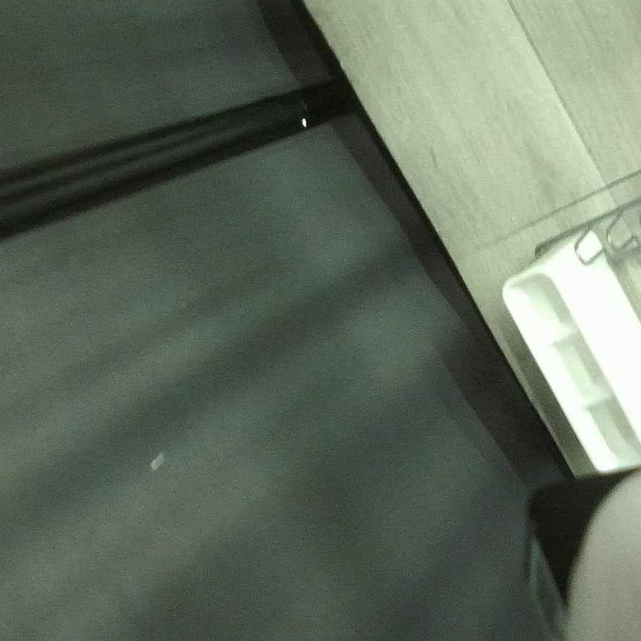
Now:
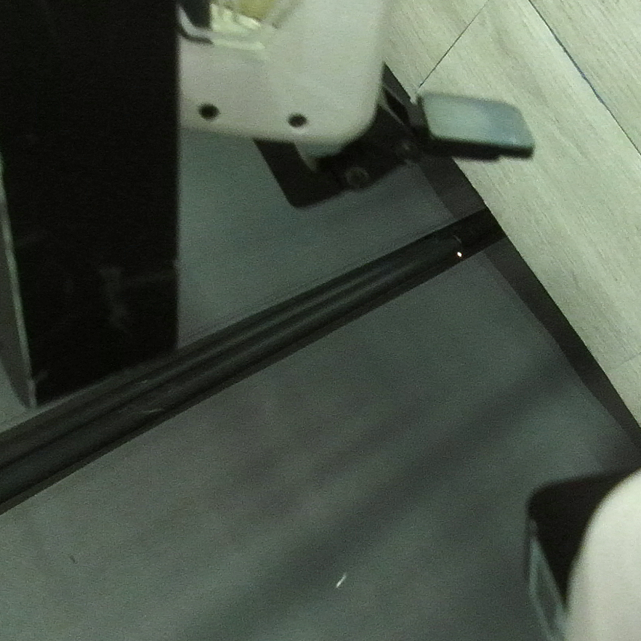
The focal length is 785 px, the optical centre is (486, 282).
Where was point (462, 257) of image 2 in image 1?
[306, 126]
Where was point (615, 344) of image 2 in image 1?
[469, 231]
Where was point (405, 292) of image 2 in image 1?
[242, 154]
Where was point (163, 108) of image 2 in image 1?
moved
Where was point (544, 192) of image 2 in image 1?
[410, 57]
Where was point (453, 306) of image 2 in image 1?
[295, 177]
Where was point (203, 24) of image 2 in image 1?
moved
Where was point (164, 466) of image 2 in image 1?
out of view
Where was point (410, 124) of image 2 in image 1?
moved
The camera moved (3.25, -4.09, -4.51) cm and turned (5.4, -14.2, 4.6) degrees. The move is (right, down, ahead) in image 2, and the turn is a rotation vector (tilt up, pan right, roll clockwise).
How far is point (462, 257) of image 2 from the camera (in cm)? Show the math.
Match in image 1: (306, 126)
Lens distortion: small
Corrected for the turn = (306, 126) rotated by (-5.4, 14.2, -4.6) degrees = (496, 212)
Shift in y = 212 - 257 = -45 px
Pixels from centre = 212 - 282 = -70 px
Depth = (focal length × move down - pixels from centre × move ahead) / shift = (785 × (-4.09) - (-70) × (-4.51)) / (-45) = (-3210.65 - 315.7) / (-45) = -3526.35 / (-45) = 78.4 cm
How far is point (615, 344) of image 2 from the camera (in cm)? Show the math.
Match in image 1: (469, 231)
Lens distortion: small
Corrected for the turn = (469, 231) rotated by (-5.4, 14.2, -4.6) degrees = (665, 299)
Shift in x = 665 - 615 = 50 px
Pixels from centre = 665 - 486 = 179 px
Depth = (focal length × move right - pixels from centre × move ahead) / shift = (785 × 3.25 - 179 × (-4.51)) / 50 = (2551.25 - (-807.29)) / 50 = 3358.54 / 50 = 67.2 cm
